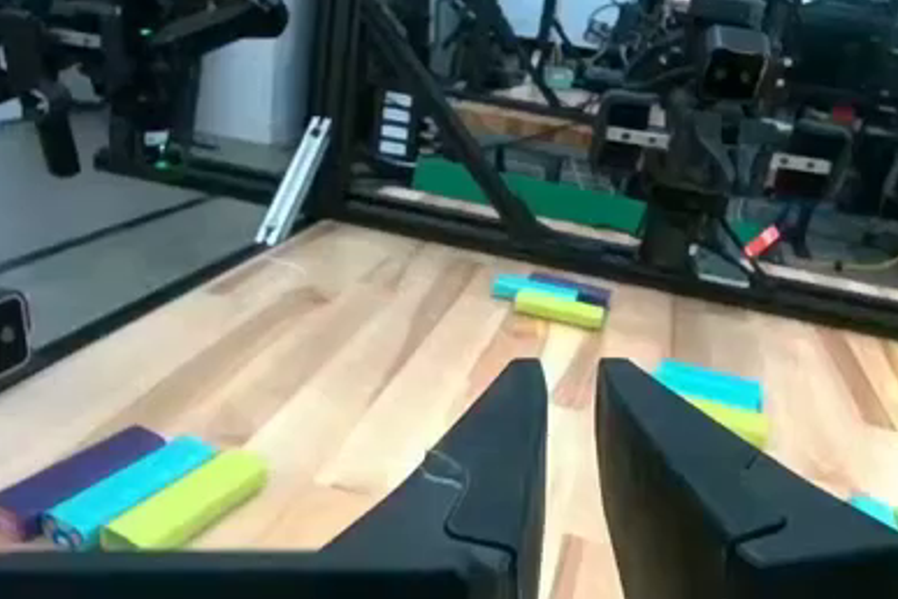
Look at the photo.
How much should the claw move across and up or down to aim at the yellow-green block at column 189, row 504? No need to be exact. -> 157 mm to the left, 161 mm down.
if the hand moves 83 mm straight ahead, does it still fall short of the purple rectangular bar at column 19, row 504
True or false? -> True.
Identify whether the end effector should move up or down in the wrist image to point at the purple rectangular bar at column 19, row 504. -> Down.
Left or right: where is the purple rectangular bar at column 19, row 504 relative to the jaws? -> Left.
